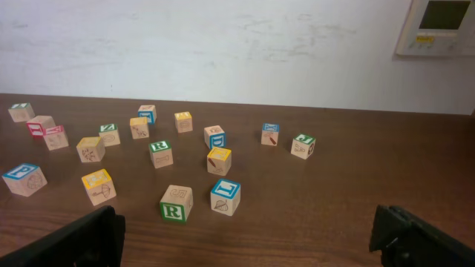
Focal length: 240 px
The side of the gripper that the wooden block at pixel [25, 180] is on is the left.
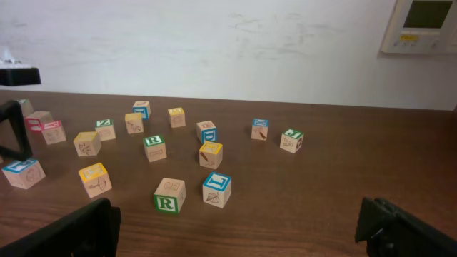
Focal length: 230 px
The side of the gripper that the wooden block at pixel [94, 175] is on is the left.
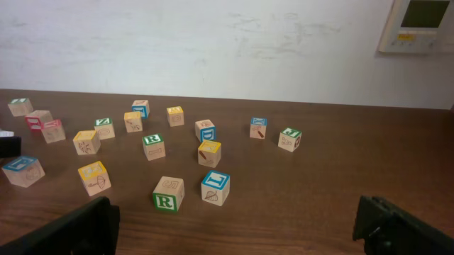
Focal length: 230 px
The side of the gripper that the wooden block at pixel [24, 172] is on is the left.
